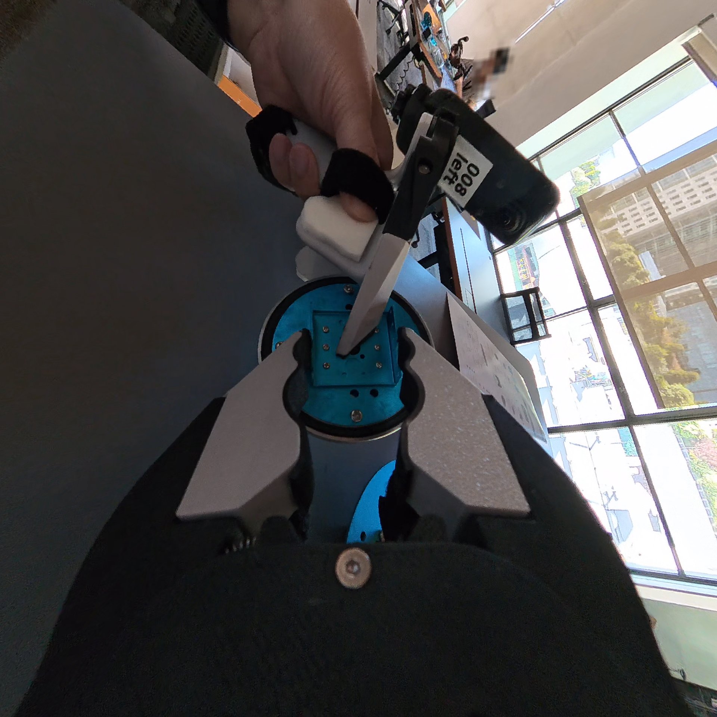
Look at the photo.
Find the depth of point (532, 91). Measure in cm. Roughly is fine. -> 410
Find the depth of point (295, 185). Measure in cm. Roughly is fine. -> 19
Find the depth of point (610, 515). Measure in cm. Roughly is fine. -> 268
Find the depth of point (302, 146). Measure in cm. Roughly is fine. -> 17
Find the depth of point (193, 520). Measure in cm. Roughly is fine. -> 6
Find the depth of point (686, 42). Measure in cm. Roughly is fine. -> 306
